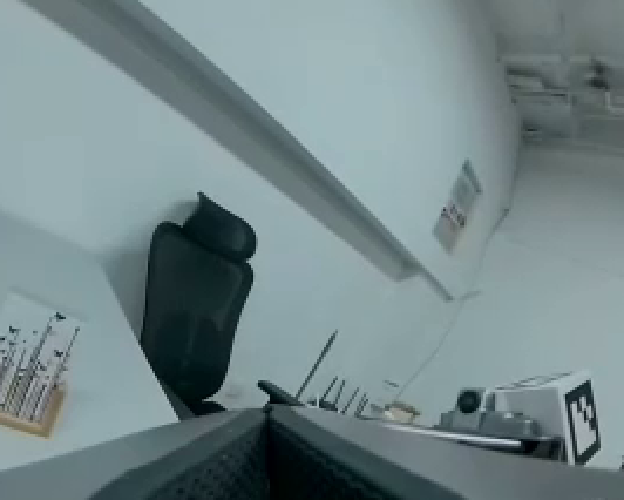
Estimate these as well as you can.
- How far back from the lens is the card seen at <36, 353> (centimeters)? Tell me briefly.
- 27.8 cm.
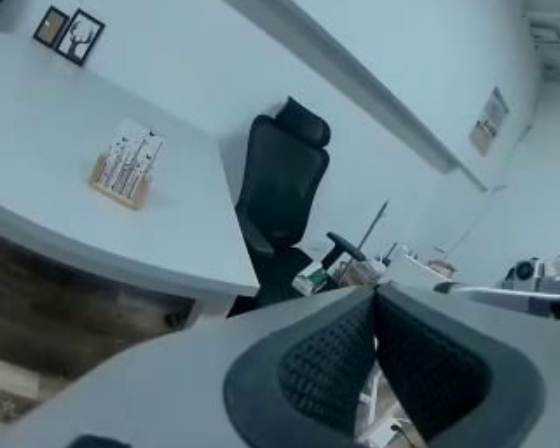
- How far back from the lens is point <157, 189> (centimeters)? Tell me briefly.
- 58.4 cm.
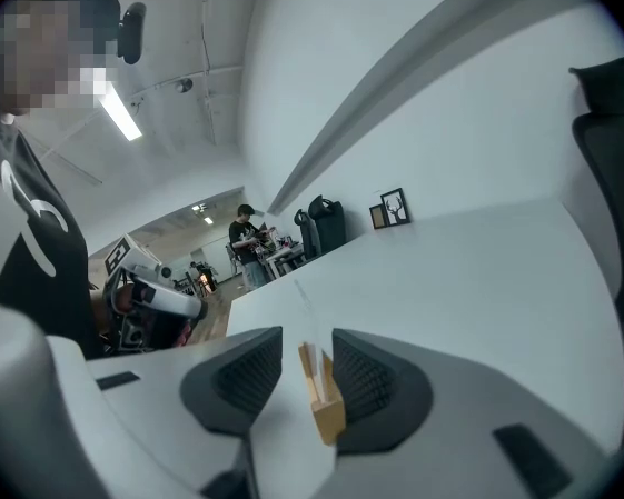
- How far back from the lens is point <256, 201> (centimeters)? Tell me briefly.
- 277.6 cm.
